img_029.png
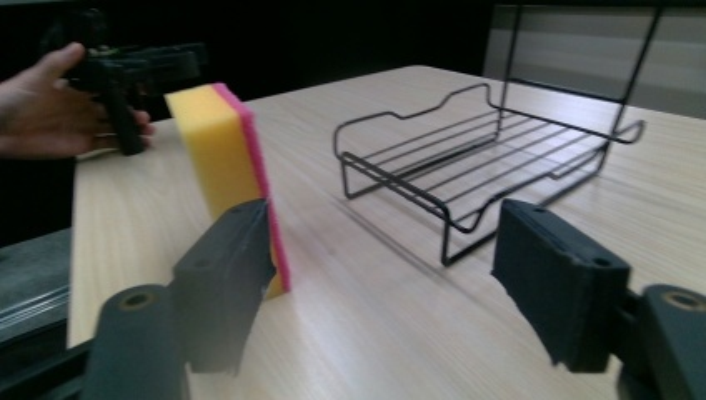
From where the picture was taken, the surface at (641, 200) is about 270 mm away.
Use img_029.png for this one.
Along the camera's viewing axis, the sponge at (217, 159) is 158 mm out.
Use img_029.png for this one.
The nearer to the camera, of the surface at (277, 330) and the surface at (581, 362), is the surface at (581, 362).
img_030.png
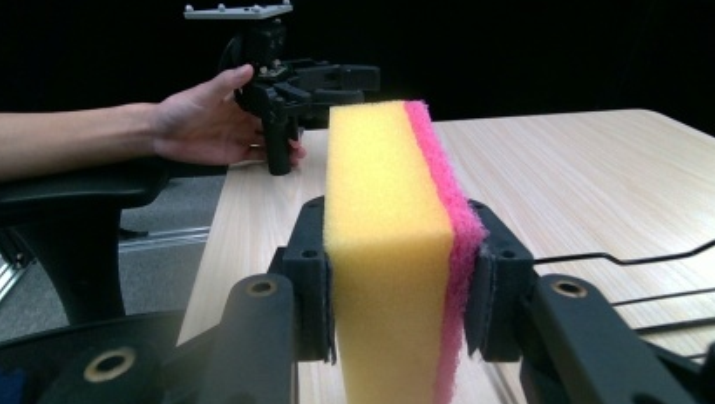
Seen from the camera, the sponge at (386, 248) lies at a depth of 62 mm.
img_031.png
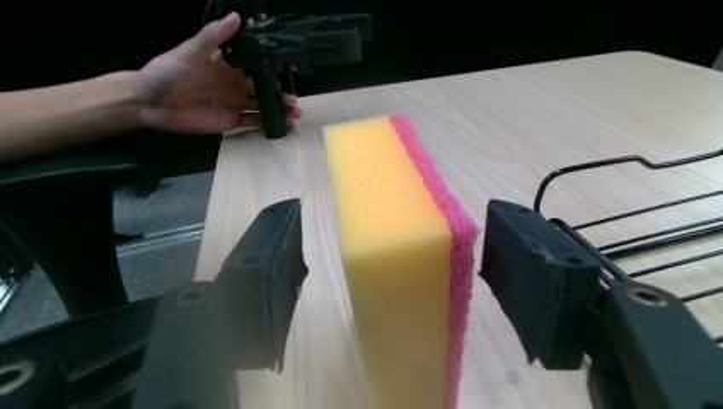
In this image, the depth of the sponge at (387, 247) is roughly 83 mm.
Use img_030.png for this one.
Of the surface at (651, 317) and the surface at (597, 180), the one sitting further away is the surface at (597, 180).
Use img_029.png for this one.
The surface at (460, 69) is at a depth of 1296 mm.
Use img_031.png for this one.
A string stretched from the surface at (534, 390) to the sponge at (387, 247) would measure 124 mm.
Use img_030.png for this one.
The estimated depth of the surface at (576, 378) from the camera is 51 mm.
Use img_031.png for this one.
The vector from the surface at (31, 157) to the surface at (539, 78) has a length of 565 mm.
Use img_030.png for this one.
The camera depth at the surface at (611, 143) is 460 mm.
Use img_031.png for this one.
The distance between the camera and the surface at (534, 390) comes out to 158 mm.
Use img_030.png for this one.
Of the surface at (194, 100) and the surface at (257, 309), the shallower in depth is the surface at (257, 309).
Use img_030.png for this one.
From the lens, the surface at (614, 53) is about 928 mm away.
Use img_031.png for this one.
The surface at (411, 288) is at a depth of 88 mm.
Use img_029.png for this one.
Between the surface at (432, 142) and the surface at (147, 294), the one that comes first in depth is the surface at (147, 294).
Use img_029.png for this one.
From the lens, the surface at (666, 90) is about 1118 mm away.
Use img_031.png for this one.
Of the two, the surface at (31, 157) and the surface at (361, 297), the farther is the surface at (31, 157).
